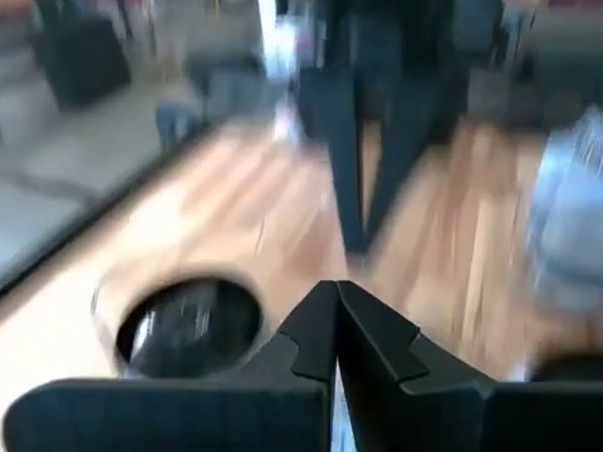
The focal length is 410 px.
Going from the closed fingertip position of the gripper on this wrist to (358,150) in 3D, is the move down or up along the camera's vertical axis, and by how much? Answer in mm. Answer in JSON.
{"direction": "up", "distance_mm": 50}

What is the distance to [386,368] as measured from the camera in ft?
0.21

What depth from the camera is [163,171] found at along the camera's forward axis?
568 millimetres

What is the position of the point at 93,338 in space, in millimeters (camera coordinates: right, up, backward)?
(-178, -96, -346)

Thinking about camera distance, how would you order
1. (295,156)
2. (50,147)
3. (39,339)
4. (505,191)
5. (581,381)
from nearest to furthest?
(581,381) → (39,339) → (505,191) → (295,156) → (50,147)

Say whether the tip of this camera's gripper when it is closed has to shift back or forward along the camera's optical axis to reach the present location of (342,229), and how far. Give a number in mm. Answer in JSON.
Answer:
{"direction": "forward", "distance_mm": 53}

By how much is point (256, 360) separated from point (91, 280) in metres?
0.40

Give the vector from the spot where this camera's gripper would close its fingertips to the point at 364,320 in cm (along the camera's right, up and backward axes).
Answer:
(0.2, 0.1, 3.0)

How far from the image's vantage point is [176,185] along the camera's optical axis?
21.14 inches

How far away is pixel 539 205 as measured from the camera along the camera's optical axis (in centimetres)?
33.5

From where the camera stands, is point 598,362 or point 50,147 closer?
point 598,362

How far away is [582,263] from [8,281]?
50.6 centimetres

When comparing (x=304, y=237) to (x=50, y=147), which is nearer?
(x=304, y=237)

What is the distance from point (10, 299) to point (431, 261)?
1.337 ft

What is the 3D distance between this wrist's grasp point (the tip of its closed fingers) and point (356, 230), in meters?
0.06

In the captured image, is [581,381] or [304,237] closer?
[581,381]

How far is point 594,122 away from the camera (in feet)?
0.82

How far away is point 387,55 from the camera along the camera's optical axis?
6.69 inches

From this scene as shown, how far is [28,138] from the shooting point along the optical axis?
299.4 cm

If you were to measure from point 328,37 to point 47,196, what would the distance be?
2.64 m

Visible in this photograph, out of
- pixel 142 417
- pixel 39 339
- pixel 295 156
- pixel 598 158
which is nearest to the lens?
pixel 142 417

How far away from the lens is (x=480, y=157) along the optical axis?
0.52 metres

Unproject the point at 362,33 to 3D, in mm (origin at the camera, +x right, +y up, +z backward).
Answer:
(25, 80, -169)

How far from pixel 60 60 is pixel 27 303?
3.35 m

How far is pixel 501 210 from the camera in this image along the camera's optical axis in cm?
43.4

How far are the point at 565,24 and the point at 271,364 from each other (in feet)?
0.55

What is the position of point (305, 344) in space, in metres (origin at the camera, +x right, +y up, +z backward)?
(0.001, -0.020, -0.069)
